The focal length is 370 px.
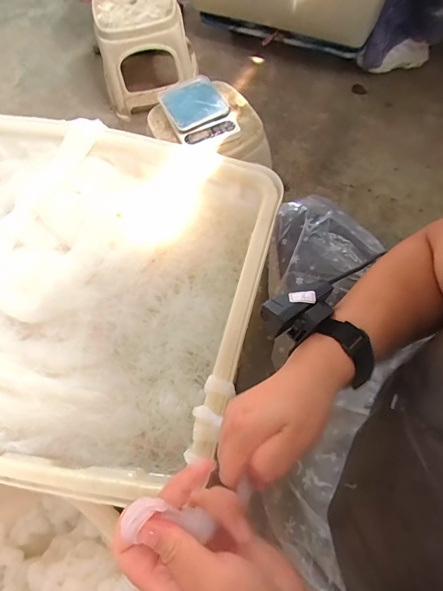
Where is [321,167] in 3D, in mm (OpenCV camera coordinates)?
(308, -394, 1146)

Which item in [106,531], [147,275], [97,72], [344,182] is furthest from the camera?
[97,72]

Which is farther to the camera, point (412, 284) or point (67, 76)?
point (67, 76)

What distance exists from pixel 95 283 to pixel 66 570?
14.74 inches

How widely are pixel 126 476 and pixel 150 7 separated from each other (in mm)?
1191

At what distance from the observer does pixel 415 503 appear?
0.791 ft

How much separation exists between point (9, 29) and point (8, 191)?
1339mm

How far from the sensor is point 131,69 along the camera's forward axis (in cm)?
123.7

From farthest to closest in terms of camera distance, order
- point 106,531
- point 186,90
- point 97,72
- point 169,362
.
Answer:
point 97,72, point 186,90, point 169,362, point 106,531

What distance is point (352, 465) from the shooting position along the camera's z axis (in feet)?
1.026

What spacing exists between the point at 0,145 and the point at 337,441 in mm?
744

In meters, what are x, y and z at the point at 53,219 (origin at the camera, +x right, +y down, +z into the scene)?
(-0.275, -0.124, 0.611)

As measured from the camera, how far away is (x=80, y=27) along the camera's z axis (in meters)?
1.422

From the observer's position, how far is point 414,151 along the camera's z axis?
1.040 meters

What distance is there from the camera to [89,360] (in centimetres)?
55.2

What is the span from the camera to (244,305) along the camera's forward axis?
492mm

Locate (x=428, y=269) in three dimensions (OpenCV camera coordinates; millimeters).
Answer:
(201, -25, 361)

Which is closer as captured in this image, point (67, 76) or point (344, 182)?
point (344, 182)

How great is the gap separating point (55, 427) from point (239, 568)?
0.373 meters

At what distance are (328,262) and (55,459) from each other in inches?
17.69

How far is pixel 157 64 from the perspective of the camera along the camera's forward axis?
3.917ft

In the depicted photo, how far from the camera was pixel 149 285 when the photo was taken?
0.604 m
